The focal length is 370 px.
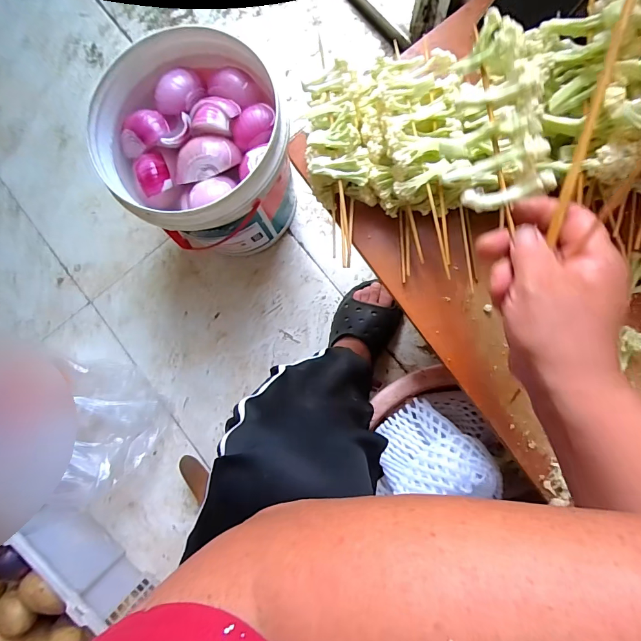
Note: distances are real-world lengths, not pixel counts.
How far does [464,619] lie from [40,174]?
100.1cm

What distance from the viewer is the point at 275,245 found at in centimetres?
72.3

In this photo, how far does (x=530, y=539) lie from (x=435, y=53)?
412mm

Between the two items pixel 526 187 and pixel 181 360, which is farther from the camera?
pixel 181 360

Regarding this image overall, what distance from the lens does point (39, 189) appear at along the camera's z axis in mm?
781

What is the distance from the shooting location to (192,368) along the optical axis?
2.350 ft

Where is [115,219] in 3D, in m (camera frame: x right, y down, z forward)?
(-0.428, -0.212, 0.768)

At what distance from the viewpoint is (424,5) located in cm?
61.5

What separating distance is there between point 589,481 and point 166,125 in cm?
61.8

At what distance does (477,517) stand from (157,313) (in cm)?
70.4

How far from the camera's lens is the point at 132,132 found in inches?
20.53

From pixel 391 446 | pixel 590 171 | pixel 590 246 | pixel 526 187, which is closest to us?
pixel 590 246

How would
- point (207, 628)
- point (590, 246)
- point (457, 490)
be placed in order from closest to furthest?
point (207, 628)
point (590, 246)
point (457, 490)

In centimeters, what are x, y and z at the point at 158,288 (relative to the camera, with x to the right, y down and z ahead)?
(-32.3, -6.4, 73.2)

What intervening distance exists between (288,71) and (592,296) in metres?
0.778

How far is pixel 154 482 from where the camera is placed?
2.325 ft

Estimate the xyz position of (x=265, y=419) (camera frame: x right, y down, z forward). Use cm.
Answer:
(-3.9, 6.9, 25.6)

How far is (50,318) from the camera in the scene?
0.752 metres

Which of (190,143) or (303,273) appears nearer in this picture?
(190,143)

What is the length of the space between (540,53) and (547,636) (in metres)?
0.393

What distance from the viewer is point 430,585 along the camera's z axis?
0.441 ft

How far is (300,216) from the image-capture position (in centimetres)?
72.8
